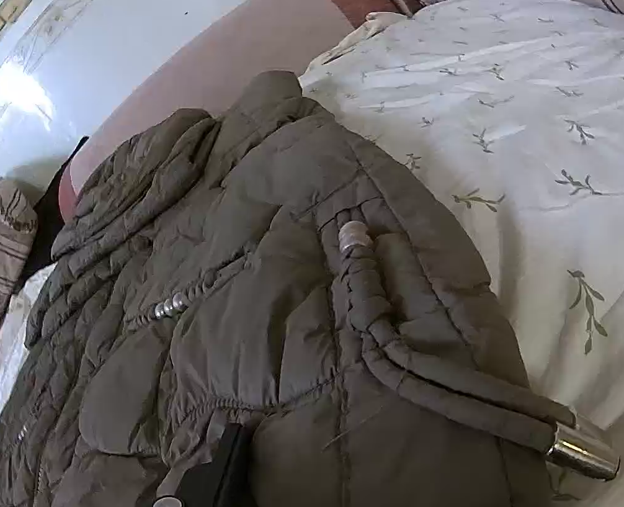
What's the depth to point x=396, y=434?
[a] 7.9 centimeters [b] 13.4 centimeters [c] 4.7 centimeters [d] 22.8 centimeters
a

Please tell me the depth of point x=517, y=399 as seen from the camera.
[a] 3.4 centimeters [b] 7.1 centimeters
b

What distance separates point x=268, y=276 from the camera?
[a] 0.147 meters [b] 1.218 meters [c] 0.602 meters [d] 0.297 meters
a

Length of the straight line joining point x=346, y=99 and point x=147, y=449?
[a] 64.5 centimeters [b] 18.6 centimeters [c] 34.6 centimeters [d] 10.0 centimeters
c

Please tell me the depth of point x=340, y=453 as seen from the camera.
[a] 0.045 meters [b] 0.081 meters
b

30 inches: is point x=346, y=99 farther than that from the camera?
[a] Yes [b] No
b

